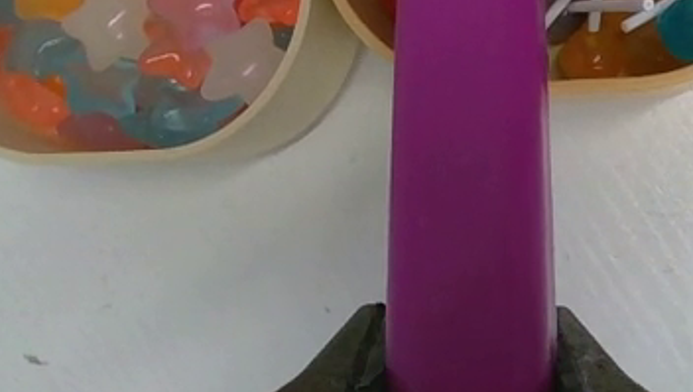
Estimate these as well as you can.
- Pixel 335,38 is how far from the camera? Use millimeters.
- ~194 mm
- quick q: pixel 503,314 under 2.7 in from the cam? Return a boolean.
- False
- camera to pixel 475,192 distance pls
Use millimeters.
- ~113 mm
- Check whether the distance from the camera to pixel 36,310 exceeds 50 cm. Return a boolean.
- False
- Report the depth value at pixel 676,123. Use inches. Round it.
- ~8 in
